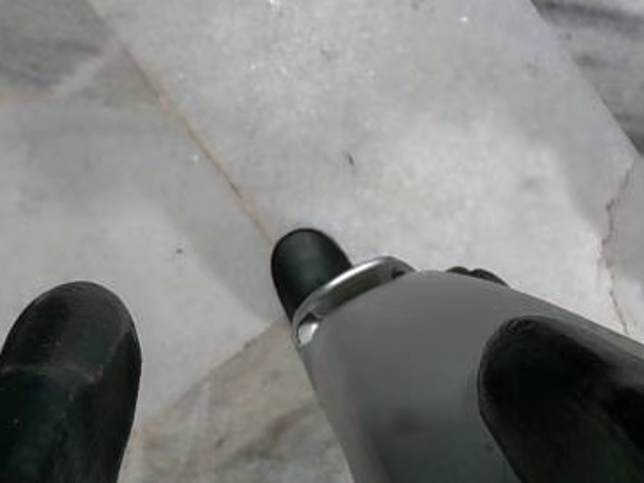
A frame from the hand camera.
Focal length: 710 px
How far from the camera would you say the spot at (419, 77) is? 609 mm
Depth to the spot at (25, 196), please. 612 mm
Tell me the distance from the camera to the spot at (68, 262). 612 mm
